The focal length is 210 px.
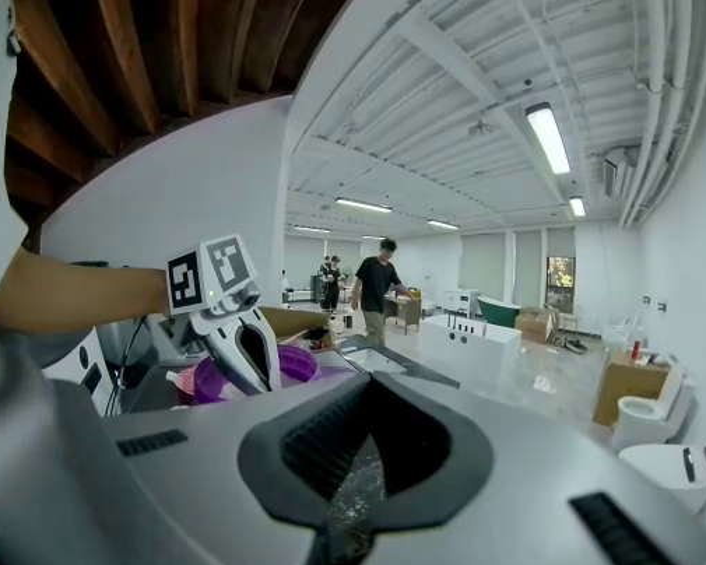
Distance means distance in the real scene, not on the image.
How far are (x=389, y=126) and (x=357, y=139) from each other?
450 millimetres

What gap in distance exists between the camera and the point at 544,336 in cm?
316.3

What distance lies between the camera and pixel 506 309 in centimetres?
431.7

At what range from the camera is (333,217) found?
16.612 ft

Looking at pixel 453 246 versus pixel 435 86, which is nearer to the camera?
pixel 435 86

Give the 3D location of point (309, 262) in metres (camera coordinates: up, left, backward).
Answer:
(0.522, 1.134, -5.460)

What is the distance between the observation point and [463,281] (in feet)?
17.494

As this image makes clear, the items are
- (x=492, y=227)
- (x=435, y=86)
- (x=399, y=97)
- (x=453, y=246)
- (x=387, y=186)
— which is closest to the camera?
(x=435, y=86)

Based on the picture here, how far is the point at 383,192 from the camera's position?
381.9 cm

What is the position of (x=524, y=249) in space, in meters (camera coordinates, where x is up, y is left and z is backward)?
(0.767, -4.218, -4.196)

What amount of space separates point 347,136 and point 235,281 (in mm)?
2523

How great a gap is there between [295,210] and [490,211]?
4493 millimetres

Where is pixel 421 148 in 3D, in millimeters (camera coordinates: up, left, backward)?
(1641, -822, -2217)

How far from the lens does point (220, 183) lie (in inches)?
49.65

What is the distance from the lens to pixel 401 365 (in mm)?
1287

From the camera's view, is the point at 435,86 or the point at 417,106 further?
the point at 417,106

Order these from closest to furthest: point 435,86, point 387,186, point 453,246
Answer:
point 435,86
point 387,186
point 453,246

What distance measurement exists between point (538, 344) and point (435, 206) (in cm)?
368.7

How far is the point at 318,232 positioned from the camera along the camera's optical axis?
5.452 metres

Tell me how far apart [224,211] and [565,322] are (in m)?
6.100

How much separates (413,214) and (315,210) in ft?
7.911

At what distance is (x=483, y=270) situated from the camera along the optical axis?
490.4cm

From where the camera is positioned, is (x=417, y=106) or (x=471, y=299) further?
(x=471, y=299)
